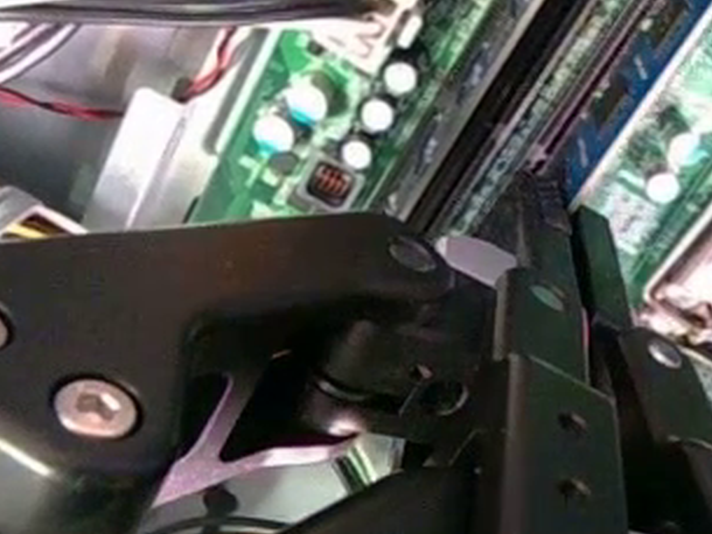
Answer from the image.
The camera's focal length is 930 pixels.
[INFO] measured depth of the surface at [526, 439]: 88 millimetres
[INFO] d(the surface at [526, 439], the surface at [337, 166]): 107 millimetres
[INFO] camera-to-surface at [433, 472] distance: 90 millimetres
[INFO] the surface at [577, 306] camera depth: 131 millimetres
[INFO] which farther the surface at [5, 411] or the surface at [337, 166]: the surface at [337, 166]
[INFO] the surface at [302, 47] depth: 181 millimetres
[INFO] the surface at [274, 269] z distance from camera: 104 millimetres
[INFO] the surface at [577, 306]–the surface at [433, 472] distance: 50 millimetres
